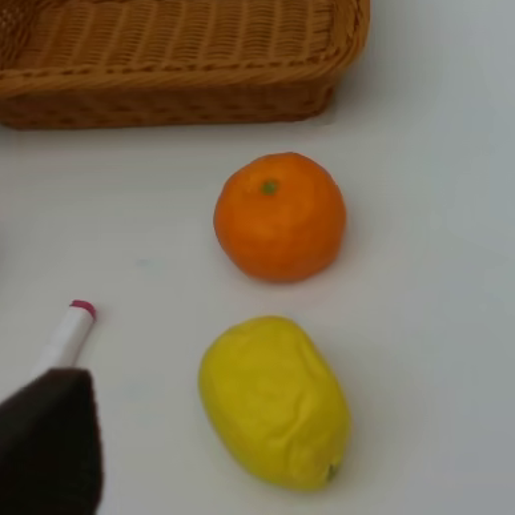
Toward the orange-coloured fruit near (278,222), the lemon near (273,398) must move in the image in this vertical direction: up.
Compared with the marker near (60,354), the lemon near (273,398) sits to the right in the photo.
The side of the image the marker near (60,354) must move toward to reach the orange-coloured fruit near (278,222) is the right.
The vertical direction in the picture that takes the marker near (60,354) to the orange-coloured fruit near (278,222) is up.
